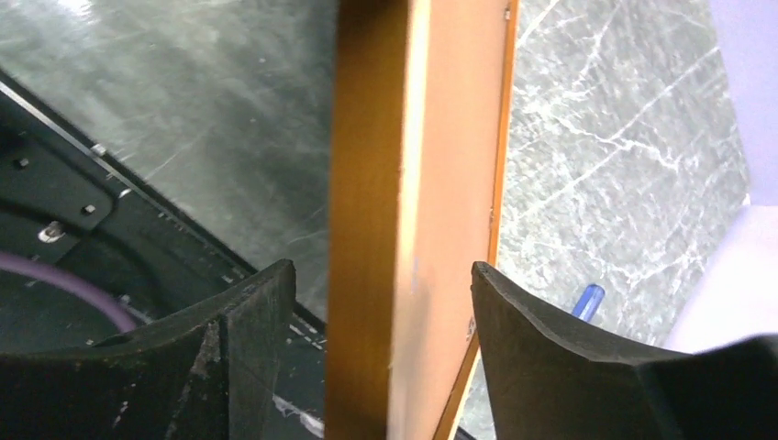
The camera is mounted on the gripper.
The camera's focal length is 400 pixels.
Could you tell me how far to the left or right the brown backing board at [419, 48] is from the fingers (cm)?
1.1 centimetres right.
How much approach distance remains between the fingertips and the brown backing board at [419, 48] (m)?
About 0.013 metres.
